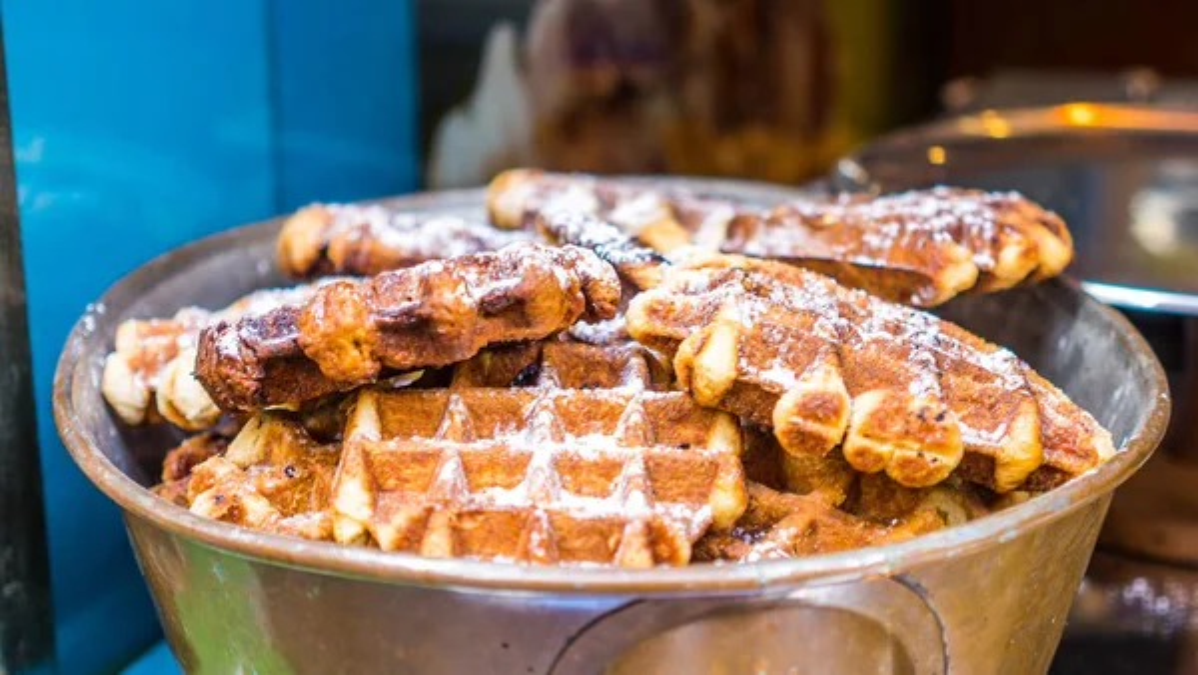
(1) What depth does the camera see the bowl rim at x=526, y=574 at?
Solution: The bowl rim at x=526, y=574 sits 539 mm from the camera.
(2) Tell me the distance between the stack of waffle at x=615, y=380 and the point at x=56, y=540.
Solution: Measured point to point, the stack of waffle at x=615, y=380 and the point at x=56, y=540 are 254 mm apart.
(3) Depth reading at the stack of waffle at x=615, y=380?
Solution: In this image, the depth of the stack of waffle at x=615, y=380 is roughly 686 mm.
(4) From the viewpoint of this shot, is the point at x=56, y=540 under 1500 mm away?
Solution: yes
(5) distance camera the point at x=398, y=296
Solution: In camera coordinates, the point at x=398, y=296 has a depth of 627 mm.
(6) is the point at x=502, y=312 behind the point at x=514, y=204 depth-wise
Solution: no
(7) Roughly how far is the point at x=398, y=296 from the bowl rim at x=526, y=574 in the actual scene?
Solution: Measured point to point, the point at x=398, y=296 and the bowl rim at x=526, y=574 are 128 mm apart.
